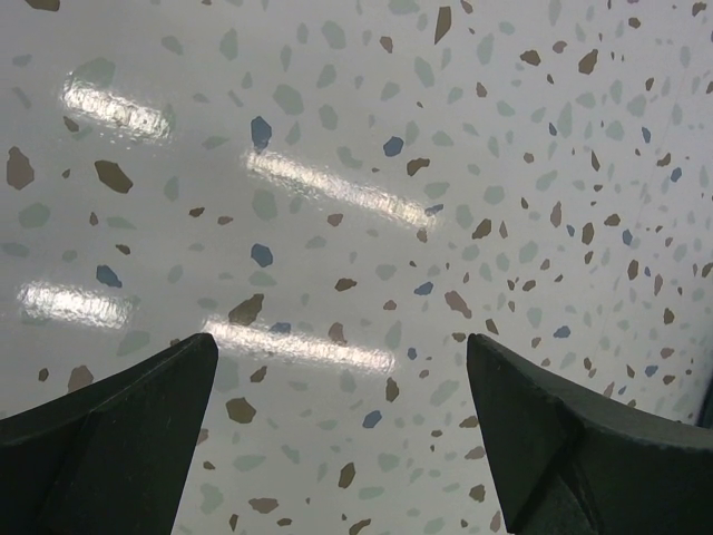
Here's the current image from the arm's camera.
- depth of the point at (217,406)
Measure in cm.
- Roughly 27.7 cm.
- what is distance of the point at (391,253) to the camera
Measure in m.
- Roughly 0.306 m.
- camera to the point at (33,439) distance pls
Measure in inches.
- The point at (33,439) sits about 2.6 in away.
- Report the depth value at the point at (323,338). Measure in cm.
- Depth: 29.7 cm.
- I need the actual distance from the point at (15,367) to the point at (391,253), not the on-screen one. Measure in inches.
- They're about 9.1 in apart.
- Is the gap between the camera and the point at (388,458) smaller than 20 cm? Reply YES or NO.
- NO
